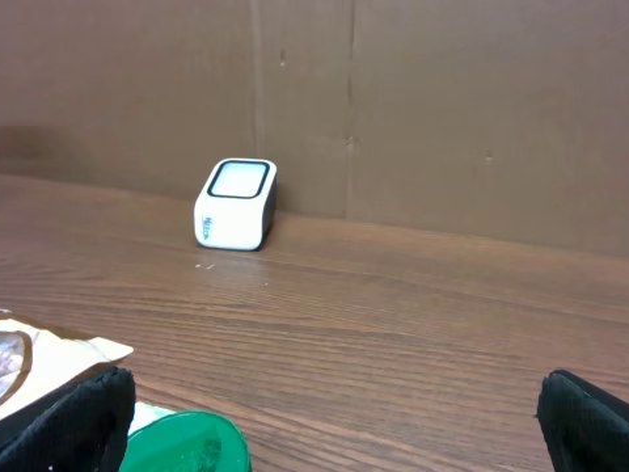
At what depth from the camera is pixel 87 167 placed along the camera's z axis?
2.618 ft

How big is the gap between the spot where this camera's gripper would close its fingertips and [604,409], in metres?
0.051

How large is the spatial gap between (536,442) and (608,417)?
0.272 metres

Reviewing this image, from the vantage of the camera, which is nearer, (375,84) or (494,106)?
(494,106)

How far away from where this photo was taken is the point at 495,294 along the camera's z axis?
1.520 ft

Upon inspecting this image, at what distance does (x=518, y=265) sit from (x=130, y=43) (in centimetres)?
65.1

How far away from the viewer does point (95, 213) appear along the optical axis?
2.196 ft

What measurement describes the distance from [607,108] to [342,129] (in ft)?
1.086

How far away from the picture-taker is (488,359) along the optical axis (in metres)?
0.369

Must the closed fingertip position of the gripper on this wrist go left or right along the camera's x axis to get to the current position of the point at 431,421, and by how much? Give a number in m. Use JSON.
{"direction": "right", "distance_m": 0.082}

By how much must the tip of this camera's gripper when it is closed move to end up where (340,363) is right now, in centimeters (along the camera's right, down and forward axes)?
(1.7, 7.6, 27.1)

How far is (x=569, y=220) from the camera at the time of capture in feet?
1.796

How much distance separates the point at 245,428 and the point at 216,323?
0.433 feet

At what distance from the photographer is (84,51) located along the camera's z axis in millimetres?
702

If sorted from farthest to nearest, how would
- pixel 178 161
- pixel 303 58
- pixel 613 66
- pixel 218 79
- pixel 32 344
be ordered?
pixel 178 161 > pixel 218 79 > pixel 303 58 > pixel 613 66 > pixel 32 344

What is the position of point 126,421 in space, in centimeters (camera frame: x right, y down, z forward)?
(-4.2, 4.1, 9.6)

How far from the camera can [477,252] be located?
553 mm

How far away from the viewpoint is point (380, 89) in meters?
0.564

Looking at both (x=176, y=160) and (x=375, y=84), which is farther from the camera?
(x=176, y=160)

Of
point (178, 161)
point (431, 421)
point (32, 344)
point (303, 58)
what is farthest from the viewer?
point (178, 161)

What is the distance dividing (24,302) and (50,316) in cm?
4.6

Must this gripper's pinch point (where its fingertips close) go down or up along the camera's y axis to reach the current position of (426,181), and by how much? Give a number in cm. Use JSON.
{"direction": "up", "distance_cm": 11.1}

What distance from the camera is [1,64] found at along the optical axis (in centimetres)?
77.2

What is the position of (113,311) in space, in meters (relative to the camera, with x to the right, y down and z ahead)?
(-0.201, 0.076, 0.437)

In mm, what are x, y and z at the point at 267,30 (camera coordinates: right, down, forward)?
(-63, -282, 584)

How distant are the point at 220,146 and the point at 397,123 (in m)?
0.284

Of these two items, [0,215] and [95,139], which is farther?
[95,139]
